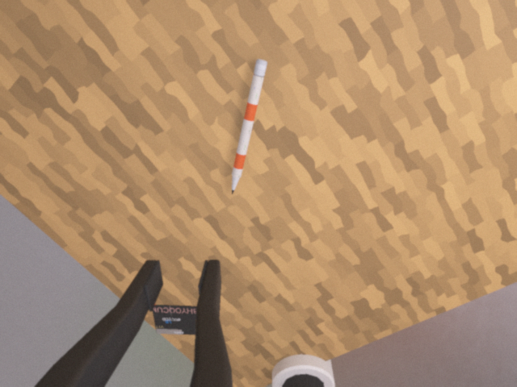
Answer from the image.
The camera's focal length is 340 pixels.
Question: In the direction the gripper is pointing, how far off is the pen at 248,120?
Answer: Around 217 mm.

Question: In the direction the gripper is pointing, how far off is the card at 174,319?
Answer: Around 239 mm.

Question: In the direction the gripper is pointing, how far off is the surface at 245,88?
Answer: Around 226 mm.

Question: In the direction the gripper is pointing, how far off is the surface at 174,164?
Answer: Around 230 mm.

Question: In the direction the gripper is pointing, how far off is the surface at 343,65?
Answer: Around 223 mm.

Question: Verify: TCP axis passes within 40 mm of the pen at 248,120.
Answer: Yep.

